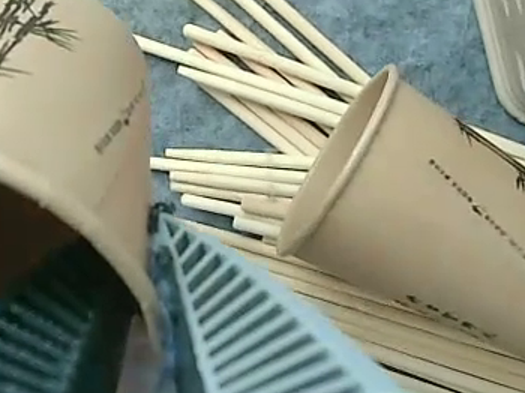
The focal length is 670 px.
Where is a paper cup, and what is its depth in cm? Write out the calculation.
Position in the image: (410, 207)
Endpoints: (417, 308), (504, 154)
Apparent size = √((504 − 417)² + (308 − 154)²) = 177 px
Real size ≈ 5.6 cm
Depth = focal length × real size / apparent size = 670 × 5.6 / 177 = 21.2 cm
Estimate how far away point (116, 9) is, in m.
0.308
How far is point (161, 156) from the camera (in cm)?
30.2
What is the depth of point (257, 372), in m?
0.091
